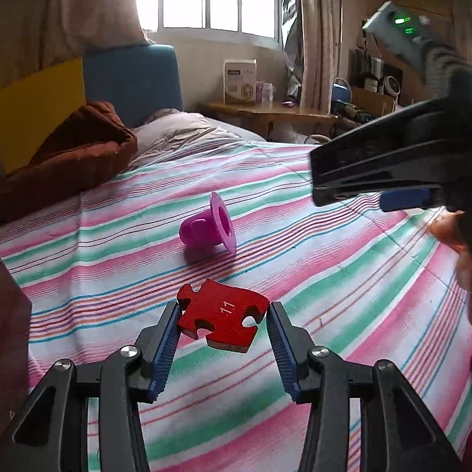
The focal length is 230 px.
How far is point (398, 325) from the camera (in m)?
0.138
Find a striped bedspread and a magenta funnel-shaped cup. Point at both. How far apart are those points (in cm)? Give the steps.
Striped bedspread: at (304, 269), depth: about 19.2 cm
Magenta funnel-shaped cup: at (208, 229), depth: about 19.1 cm
Offset across the image: about 8.9 cm
Depth offset = 19.2 - 19.1 = 0.1 cm
Total distance = sqrt(offset across the image^2 + depth offset^2) = sqrt(8.9^2 + 0.1^2) = 8.9 cm
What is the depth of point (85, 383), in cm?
6.0
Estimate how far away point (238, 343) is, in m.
0.100
